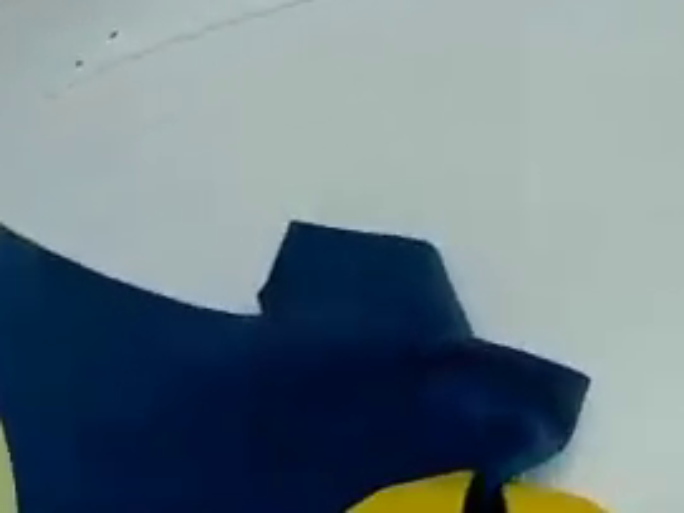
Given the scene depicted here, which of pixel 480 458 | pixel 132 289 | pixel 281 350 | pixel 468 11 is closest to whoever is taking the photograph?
pixel 480 458

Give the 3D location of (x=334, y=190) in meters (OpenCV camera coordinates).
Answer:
(-0.003, -0.024, 0.197)

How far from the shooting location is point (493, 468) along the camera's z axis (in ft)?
0.360

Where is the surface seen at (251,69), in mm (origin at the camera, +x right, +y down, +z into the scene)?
(-51, -95, 264)

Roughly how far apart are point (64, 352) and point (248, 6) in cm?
23.2

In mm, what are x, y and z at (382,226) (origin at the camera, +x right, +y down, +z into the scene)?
(14, -10, 181)

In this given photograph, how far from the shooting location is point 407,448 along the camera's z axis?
12.3 cm

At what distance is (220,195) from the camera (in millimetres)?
217

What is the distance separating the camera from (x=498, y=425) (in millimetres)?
115

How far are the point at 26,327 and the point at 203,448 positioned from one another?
122mm

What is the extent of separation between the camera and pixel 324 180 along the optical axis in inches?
7.96

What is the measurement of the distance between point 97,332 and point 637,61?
0.803 ft

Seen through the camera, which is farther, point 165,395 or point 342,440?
point 165,395

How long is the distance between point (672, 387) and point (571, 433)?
3.5 cm

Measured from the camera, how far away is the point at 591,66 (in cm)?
19.4

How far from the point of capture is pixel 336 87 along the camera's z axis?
0.764ft

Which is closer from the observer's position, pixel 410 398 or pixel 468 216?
pixel 410 398

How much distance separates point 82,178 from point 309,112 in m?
0.135

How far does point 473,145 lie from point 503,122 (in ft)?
0.052

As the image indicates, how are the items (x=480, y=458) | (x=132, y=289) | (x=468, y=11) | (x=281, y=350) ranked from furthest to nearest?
(x=468, y=11) > (x=132, y=289) > (x=281, y=350) > (x=480, y=458)

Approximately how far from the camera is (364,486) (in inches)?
4.79

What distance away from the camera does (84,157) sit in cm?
27.4

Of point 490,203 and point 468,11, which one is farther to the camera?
point 468,11
